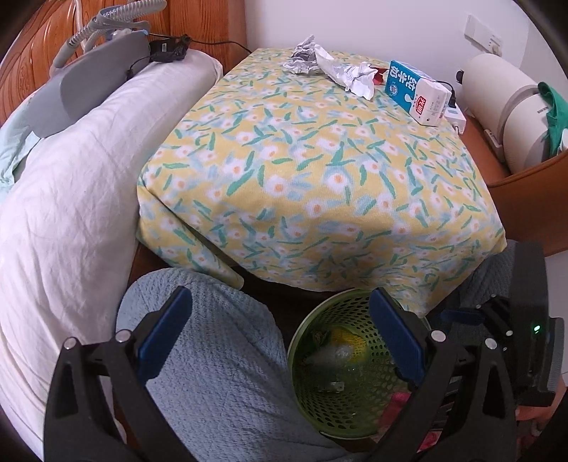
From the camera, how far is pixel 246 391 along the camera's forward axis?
5.42 inches

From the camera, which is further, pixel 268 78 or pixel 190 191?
pixel 268 78

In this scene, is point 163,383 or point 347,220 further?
point 347,220

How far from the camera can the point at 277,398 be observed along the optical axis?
0.16 meters

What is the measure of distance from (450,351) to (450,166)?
224 millimetres

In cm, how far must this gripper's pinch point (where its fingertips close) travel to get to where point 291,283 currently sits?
19.6

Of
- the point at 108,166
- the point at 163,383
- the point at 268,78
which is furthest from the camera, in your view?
the point at 268,78

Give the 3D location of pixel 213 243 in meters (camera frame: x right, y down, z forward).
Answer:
(-0.081, 0.015, 0.257)

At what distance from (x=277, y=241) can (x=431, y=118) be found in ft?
0.88

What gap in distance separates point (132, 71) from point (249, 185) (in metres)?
0.34

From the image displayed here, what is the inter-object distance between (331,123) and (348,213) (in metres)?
0.11

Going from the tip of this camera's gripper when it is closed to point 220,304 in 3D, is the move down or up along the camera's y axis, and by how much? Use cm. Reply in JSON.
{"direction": "down", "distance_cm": 3.1}

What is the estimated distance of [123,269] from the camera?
0.560ft

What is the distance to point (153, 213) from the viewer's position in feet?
0.62

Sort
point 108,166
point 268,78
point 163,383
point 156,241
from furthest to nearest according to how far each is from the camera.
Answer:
point 268,78 > point 156,241 > point 108,166 > point 163,383

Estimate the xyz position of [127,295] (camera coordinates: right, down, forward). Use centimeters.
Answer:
(-13.5, 5.7, 15.3)

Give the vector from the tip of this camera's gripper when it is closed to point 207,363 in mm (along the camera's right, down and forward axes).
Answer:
(-54, 64, 6)

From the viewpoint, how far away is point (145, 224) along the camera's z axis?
191mm

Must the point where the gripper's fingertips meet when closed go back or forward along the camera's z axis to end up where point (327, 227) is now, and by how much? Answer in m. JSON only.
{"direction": "forward", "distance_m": 0.058}

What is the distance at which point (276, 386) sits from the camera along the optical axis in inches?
6.73

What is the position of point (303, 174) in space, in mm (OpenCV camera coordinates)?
(19, -45, 170)

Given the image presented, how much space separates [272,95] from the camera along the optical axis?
24.8 cm

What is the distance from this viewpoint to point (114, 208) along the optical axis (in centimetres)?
15.8

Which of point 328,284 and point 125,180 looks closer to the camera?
point 125,180

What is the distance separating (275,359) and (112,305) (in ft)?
0.56

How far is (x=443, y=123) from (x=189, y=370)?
443mm

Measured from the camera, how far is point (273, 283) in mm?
358
